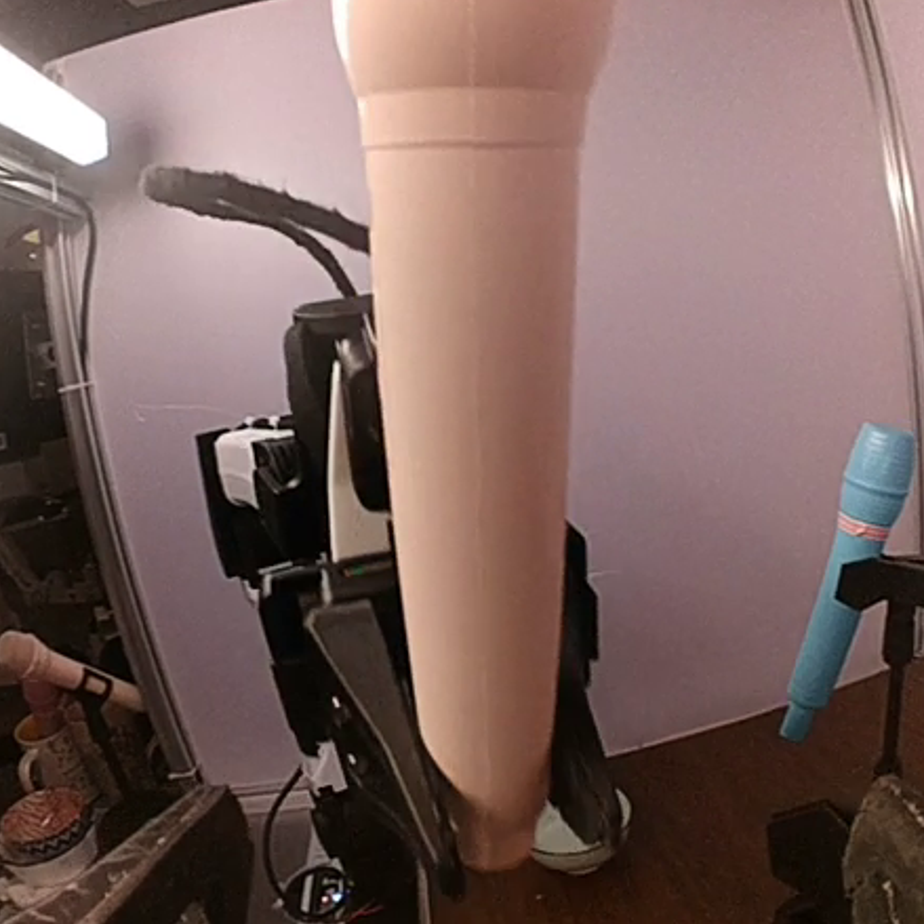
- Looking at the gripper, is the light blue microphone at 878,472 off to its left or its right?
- right
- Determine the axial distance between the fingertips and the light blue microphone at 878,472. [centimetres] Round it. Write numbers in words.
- thirty-one centimetres
